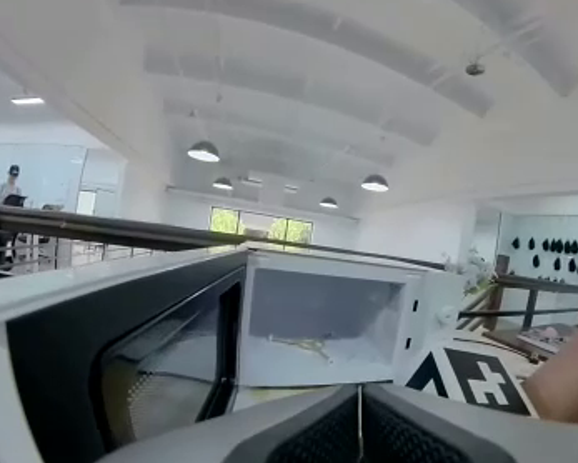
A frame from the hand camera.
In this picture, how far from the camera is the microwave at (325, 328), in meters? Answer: 0.586 m.
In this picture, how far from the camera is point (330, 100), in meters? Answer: 3.950 m.
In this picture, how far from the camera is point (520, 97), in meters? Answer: 2.435 m.
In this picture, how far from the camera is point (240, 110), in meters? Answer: 4.511 m.
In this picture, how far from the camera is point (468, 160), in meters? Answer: 3.536 m.
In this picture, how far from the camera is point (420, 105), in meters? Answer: 3.503 m.
